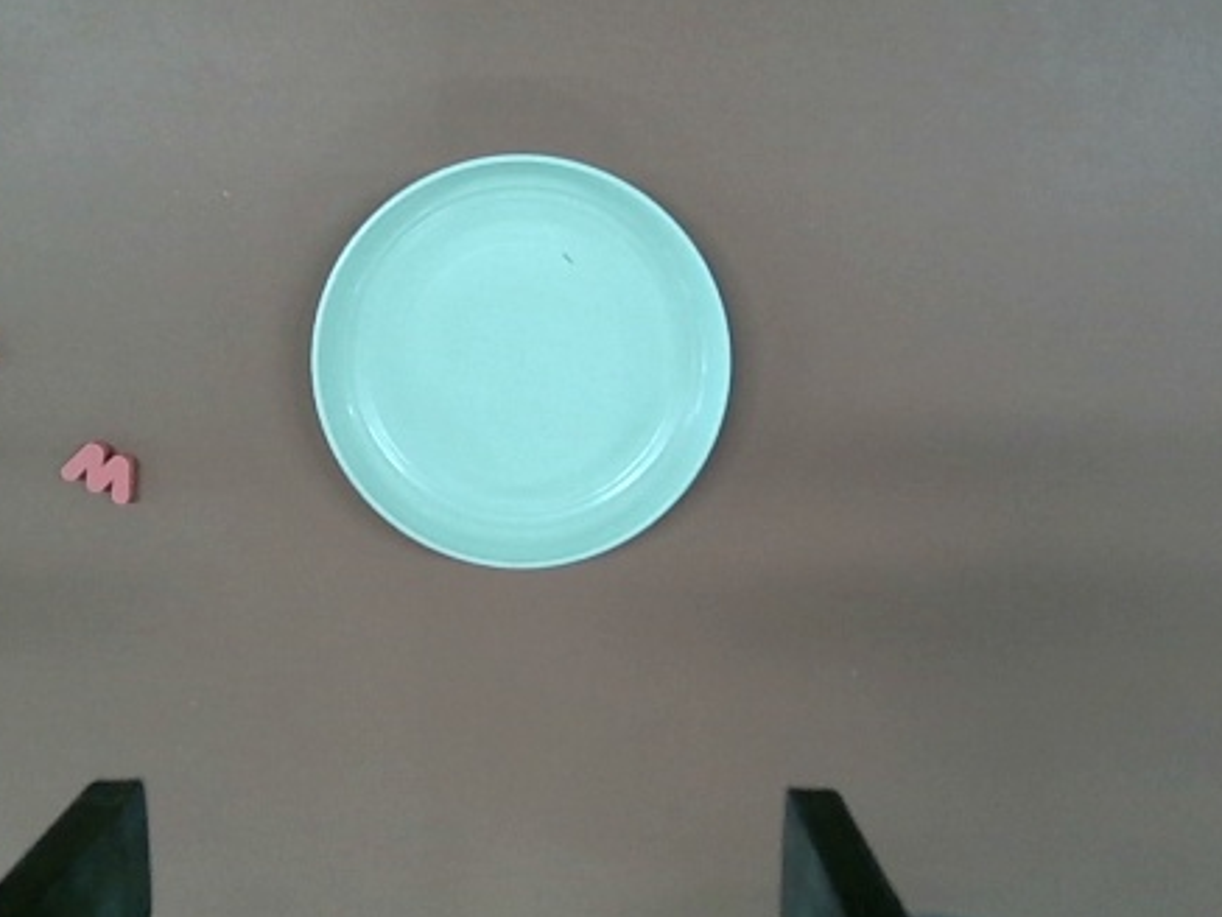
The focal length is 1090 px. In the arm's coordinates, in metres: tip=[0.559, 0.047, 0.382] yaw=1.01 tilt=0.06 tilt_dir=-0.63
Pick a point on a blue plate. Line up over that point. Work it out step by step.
Blue plate: pixel (524, 350)
Spot straight below the gripper: (520, 406)
Gap right in the image ~ 0.003 m
Gap up in the image ~ 0.028 m
Image right, in the arm's axes = (cos(yaw), sin(yaw)) = (cos(1.01), sin(1.01)) = (0.532, 0.847)
Image up, in the arm's axes = (-sin(yaw), cos(yaw)) = (-0.847, 0.532)
Move = gap right * image right + gap up * image up = 0.003 * (0.532, 0.847) + 0.028 * (-0.847, 0.532) = (-0.022, 0.017) m
New position = tip + move = (0.559, 0.047) + (-0.022, 0.017) = (0.537, 0.064) m
Distance to move = sqrt((-0.022)**2 + 0.017**2) = 0.028 m
Lined up already (within 0.02 m)? 0.028 >= 0.02, so no
